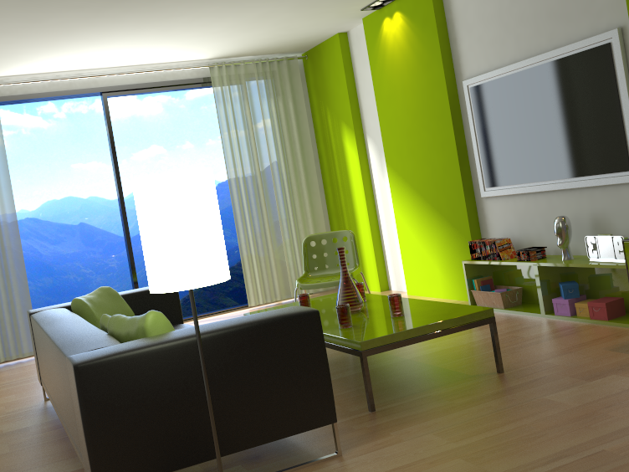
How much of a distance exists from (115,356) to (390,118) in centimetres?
458

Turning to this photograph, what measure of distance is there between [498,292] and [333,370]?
66.7 inches

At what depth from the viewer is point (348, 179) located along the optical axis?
7724 mm

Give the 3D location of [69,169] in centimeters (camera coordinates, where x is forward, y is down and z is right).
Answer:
(1304, -119, -438)

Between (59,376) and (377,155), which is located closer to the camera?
(59,376)

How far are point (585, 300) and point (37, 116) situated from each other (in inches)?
417

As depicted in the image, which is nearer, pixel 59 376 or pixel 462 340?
pixel 59 376

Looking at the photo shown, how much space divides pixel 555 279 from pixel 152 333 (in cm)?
318

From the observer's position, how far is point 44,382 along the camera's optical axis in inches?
176

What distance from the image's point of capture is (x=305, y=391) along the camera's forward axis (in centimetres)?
305

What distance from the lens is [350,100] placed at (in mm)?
7427

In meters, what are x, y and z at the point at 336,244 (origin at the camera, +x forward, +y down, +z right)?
(6.12, 0.07, 0.18)

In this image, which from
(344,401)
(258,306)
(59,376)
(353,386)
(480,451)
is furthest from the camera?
(258,306)

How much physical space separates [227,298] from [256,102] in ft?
21.7

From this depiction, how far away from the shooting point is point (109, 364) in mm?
2718

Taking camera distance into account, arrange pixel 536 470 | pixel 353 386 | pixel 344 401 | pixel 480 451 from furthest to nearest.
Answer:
1. pixel 353 386
2. pixel 344 401
3. pixel 480 451
4. pixel 536 470

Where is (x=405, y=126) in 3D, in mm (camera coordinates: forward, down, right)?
(6611, -971, 805)

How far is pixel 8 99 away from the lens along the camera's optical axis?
6.86 metres

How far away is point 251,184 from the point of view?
776cm

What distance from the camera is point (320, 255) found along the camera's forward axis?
20.1 ft

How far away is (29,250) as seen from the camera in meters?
12.7

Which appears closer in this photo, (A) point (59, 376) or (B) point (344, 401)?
(A) point (59, 376)

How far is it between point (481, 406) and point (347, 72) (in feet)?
15.2
